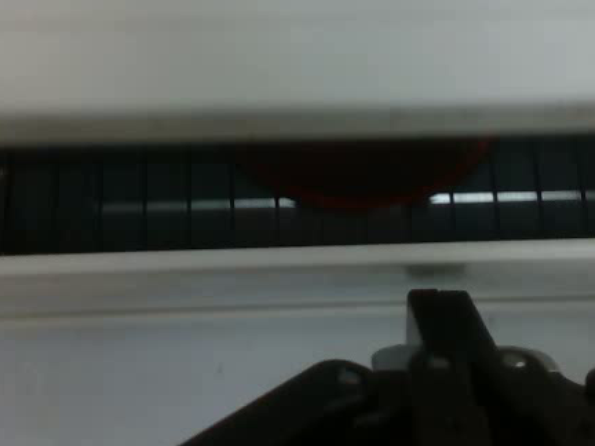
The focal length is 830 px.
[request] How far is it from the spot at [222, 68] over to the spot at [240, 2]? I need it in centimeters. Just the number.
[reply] 1.7
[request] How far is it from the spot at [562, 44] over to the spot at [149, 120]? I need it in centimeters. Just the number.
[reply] 9.3
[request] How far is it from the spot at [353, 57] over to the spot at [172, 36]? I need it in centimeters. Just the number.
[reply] 4.0
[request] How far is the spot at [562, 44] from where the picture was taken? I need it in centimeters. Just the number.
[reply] 18.3
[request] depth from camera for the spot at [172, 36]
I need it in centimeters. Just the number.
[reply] 18.4
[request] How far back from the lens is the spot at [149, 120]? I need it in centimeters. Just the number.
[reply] 18.3
